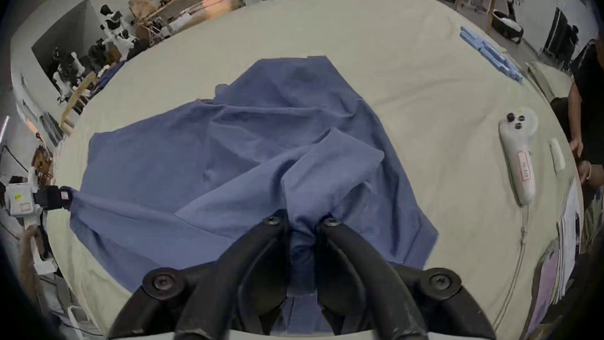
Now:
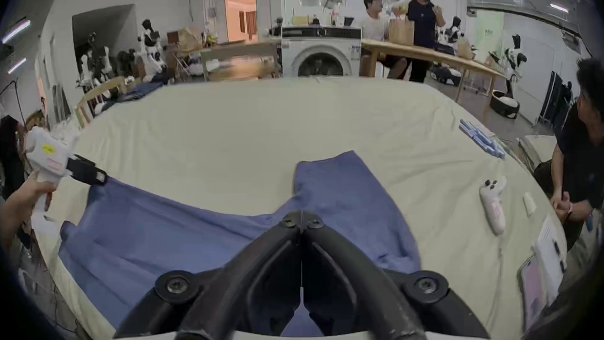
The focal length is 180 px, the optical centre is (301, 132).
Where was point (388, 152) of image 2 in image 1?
[351, 68]
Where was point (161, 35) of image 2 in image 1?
[124, 12]
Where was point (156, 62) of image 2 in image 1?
[126, 40]
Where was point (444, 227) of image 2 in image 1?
[441, 199]
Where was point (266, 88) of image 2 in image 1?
[215, 24]
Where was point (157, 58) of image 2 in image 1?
[126, 36]
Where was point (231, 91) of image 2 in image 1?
[179, 41]
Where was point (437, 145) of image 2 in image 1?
[432, 56]
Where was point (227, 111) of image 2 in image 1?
[167, 65]
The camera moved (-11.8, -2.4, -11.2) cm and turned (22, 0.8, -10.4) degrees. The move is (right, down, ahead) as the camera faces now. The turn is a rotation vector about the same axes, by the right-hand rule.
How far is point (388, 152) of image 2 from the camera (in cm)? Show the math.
In image 1: (351, 68)
Lens distortion: too large to triangulate
Estimated depth ~ 37.5 cm
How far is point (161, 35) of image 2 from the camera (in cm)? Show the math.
In image 1: (124, 12)
Lens distortion: too large to triangulate
Estimated depth ~ 356.0 cm
